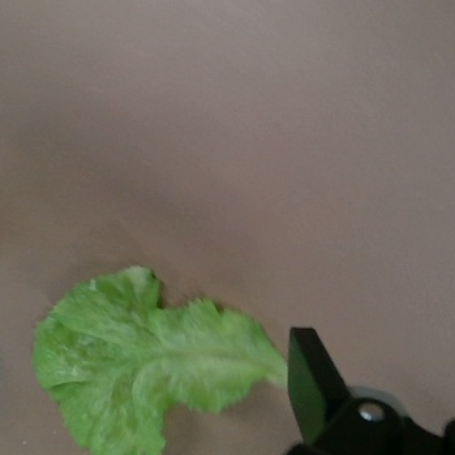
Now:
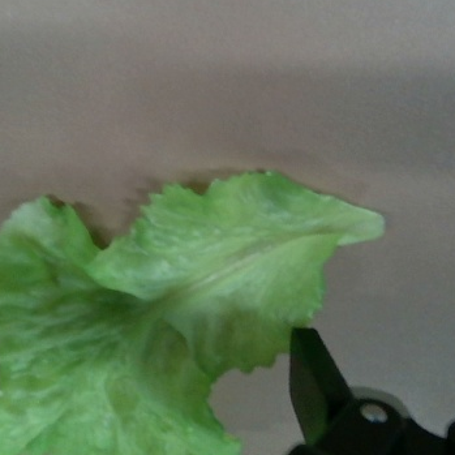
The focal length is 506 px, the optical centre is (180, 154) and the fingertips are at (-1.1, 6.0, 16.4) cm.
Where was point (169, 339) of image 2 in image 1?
[162, 375]
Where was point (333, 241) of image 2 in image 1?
[264, 374]
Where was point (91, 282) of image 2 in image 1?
[144, 322]
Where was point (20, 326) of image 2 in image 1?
[102, 320]
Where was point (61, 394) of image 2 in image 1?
[94, 369]
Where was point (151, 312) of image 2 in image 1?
[162, 355]
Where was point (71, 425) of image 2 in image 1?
[85, 391]
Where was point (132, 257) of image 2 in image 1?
[170, 322]
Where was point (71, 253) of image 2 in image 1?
[144, 302]
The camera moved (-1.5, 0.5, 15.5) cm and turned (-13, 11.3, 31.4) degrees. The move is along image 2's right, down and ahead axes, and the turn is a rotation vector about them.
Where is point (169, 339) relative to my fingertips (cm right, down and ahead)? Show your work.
Same point in image 1: (162, 375)
Lens distortion: small
With the camera's turn undone = (162, 375) rotated by (13, -11.3, -31.4) degrees = (152, 259)
Disparity in y = 259 - 339 = -80 px
Pixels from centre = 259 - 154 = 105 px
Depth = (focal length * move down - pixels from centre * move ahead) / disparity = (506 * 0.5 - 105 * 15.5) / (-80) = (253 - 1627.5) / (-80) = -1374.5 / (-80) = 17.2 cm
Right of the camera = (x - centre x) * depth / focal length = (169 - 180) * 17.2 / 506 = -0.4 cm
Down from the camera = (y - centre y) * depth / focal length = (339 - 154) * 17.2 / 506 = 6.3 cm
Offset = (right, down, depth) - fingertips = (-0.4, 6.3, 17.2) - (-1.1, 6.0, 16.4) = (0.7, 0.3, 0.8) cm
Between the fingers? maybe
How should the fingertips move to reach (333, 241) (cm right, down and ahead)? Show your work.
Same point in image 1: (264, 374)
Lens distortion: small
With the camera's turn undone = (264, 374) rotated by (13, -11.3, -31.4) degrees = (230, 206)
Disparity in x = 230 - 333 = -103 px
Pixels from centre = 230 - 180 = 50 px
Depth = (focal length * move right - pixels from centre * move ahead) / disparity = (506 * (-1.5) - 50 * 15.5) / (-103) = (-759 - 775) / (-103) = -1534 / (-103) = 14.9 cm
Right of the camera = (x - centre x) * depth / focal length = (333 - 180) * 14.9 / 506 = 4.5 cm
Down from the camera = (y - centre y) * depth / focal length = (241 - 154) * 14.9 / 506 = 2.6 cm
Offset = (right, down, depth) - fingertips = (4.5, 2.6, 14.9) - (-1.1, 6.0, 16.4) = (5.6, -3.4, -1.5) cm
Between the fingers? no
